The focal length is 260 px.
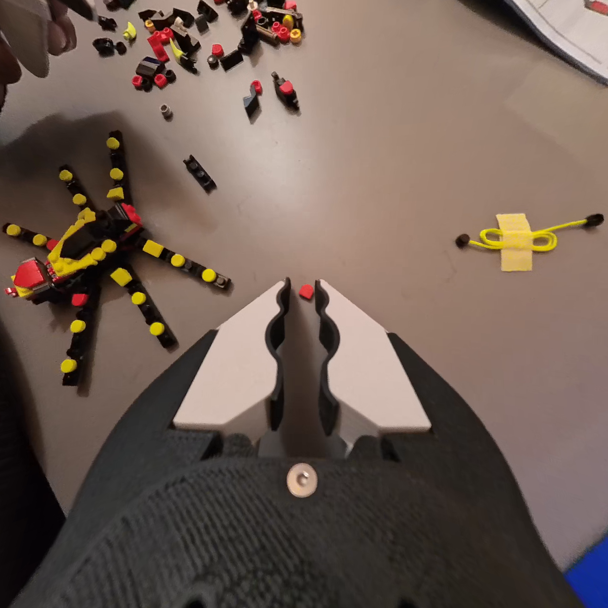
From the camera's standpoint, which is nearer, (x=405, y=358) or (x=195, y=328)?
(x=405, y=358)

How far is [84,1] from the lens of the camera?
0.350 feet

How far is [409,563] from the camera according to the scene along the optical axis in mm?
40

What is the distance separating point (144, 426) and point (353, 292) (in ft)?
0.395

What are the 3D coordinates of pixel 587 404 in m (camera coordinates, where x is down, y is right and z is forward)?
(0.052, 0.145, 0.131)

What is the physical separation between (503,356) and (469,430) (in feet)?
0.336

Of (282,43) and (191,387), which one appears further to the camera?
(282,43)

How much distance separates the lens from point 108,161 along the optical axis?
19.0 centimetres

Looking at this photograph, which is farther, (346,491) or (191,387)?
(191,387)

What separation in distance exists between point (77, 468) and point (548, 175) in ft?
1.096

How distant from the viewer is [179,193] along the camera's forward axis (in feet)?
0.587

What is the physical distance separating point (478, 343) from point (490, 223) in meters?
0.072

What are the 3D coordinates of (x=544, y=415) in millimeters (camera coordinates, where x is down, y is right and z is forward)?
(58, 125, 132)

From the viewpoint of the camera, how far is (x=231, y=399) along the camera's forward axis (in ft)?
0.229

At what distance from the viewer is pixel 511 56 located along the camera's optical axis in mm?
165

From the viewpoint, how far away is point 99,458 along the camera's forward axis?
57 mm

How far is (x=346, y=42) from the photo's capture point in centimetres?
18.2

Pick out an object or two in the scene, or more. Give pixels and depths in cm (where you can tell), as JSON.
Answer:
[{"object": "taped yellow cord", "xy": [516, 242]}, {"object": "black plate", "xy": [199, 174], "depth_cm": 17.3}]
